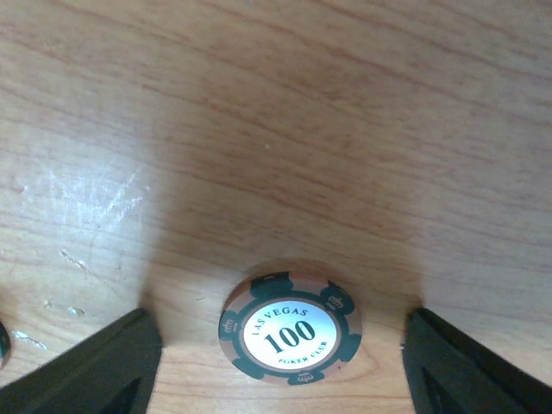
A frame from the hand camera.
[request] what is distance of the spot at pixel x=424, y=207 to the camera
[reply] 0.080 m
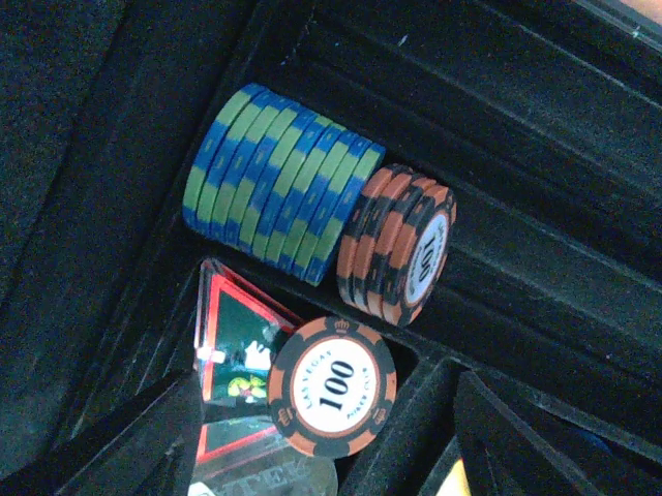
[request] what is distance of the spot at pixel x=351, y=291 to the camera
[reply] 0.100 m
